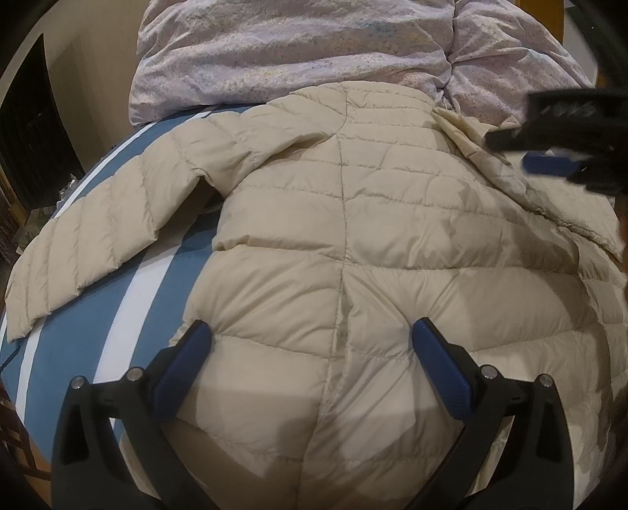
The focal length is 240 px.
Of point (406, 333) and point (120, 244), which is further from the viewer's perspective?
point (120, 244)

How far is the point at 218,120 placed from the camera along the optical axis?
210 millimetres

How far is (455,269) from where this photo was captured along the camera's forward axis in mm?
111

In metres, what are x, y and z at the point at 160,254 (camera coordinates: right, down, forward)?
(-0.109, -0.002, 0.148)

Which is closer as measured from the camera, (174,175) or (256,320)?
(256,320)

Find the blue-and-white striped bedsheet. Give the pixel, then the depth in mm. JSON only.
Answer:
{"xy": [130, 297], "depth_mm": 126}

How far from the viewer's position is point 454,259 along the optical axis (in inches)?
4.44

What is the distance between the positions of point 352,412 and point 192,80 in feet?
1.594

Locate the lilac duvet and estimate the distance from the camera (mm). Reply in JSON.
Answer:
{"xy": [298, 50], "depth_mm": 279}

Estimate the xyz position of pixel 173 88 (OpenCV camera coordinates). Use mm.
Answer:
(-252, -306, 302)

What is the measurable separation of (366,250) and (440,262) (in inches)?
1.58

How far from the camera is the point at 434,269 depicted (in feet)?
0.369

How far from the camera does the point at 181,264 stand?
0.144 metres

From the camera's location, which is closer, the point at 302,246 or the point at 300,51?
the point at 302,246

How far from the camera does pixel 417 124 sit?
0.220 meters

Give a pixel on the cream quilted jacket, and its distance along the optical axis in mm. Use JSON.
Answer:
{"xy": [353, 243], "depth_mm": 122}

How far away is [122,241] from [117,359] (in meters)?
0.083

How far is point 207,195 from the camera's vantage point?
0.575ft

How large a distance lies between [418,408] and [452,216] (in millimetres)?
111

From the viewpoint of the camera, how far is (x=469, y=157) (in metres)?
0.177
